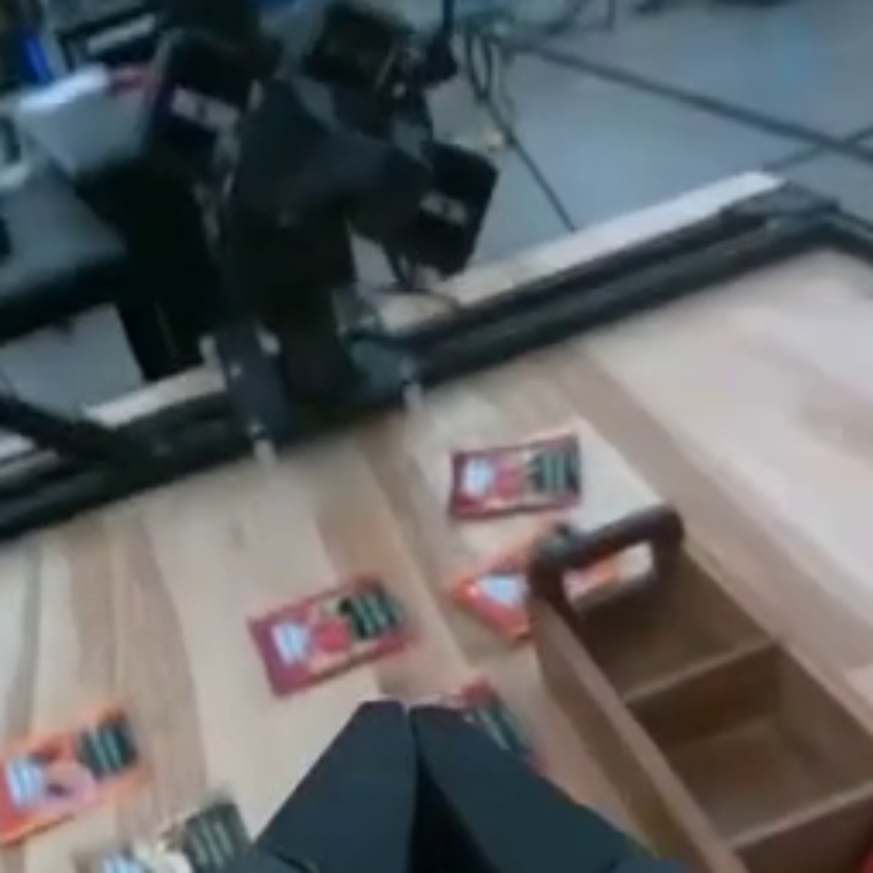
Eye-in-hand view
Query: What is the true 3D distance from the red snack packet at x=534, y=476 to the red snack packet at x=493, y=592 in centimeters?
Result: 11.1 centimeters
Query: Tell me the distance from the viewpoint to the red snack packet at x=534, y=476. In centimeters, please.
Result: 64.4 centimeters
